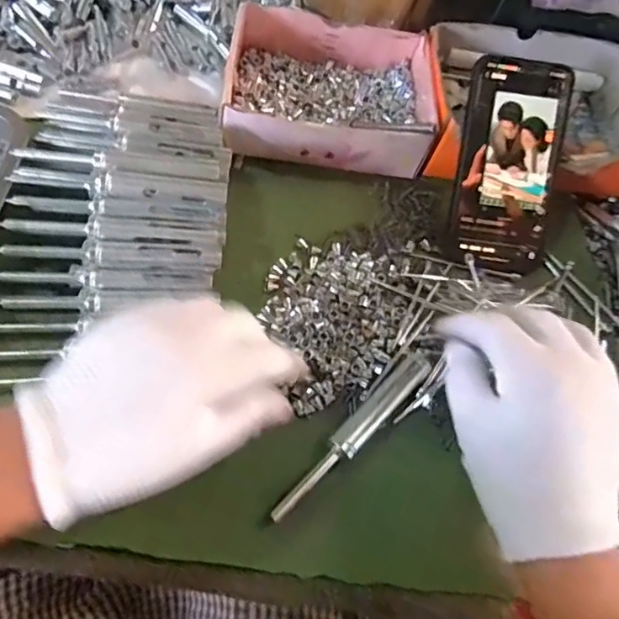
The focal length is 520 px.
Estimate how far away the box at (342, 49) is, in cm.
46.4
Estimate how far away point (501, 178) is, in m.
0.40
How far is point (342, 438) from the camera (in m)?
0.33
